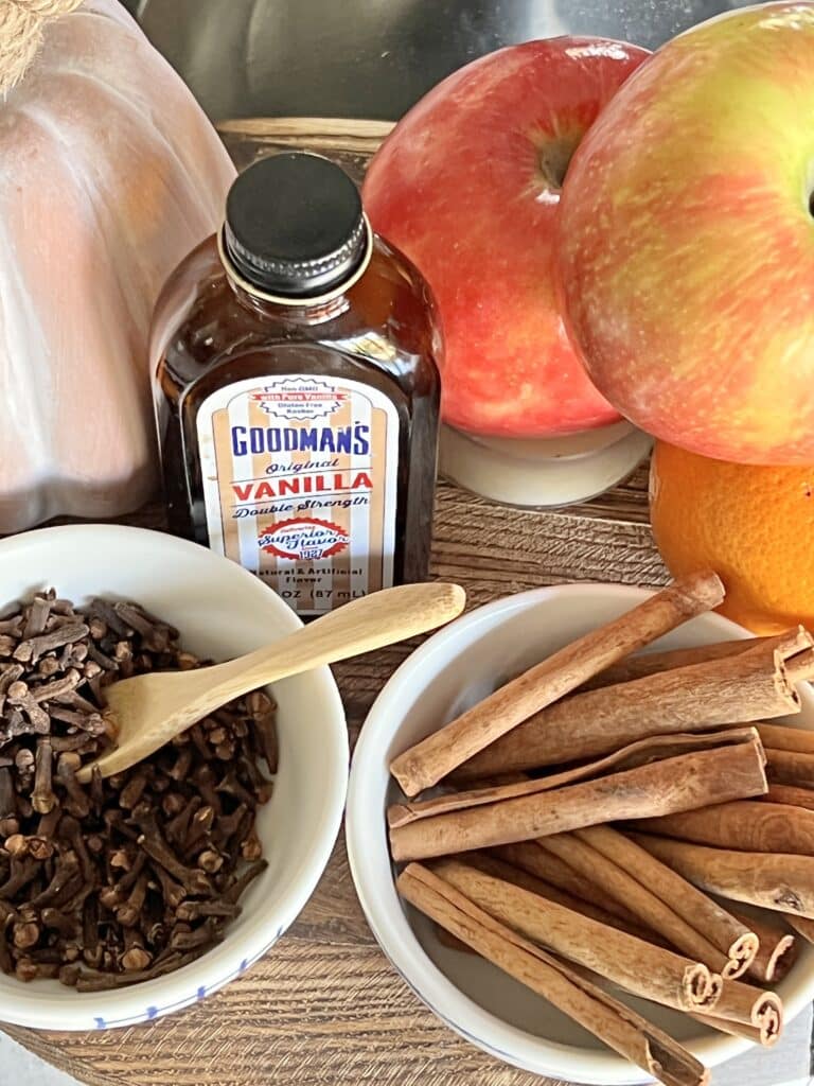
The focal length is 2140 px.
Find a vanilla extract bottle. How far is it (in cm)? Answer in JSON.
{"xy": [299, 390], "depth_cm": 40.2}
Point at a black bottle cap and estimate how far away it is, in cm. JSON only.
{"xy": [295, 225], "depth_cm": 37.8}
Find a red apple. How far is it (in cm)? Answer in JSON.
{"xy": [499, 227], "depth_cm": 42.4}
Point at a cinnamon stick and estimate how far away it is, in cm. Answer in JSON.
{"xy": [591, 804], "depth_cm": 39.7}
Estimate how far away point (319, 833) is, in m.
0.388
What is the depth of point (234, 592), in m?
0.420
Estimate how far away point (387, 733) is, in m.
0.408
